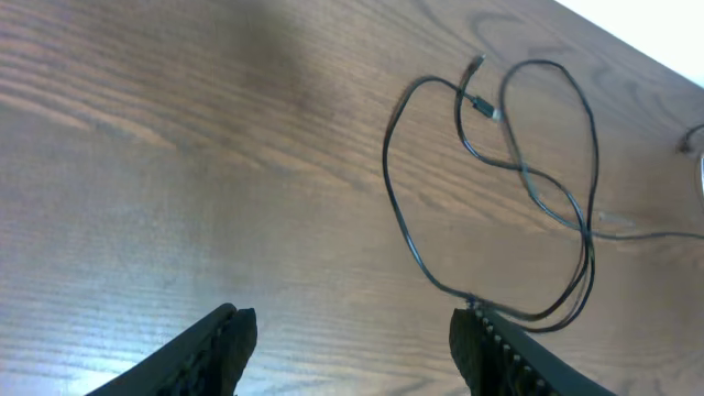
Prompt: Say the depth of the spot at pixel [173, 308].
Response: 0.284 m

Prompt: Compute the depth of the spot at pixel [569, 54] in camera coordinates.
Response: 0.527 m

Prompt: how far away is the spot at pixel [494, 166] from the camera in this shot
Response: 0.441 m

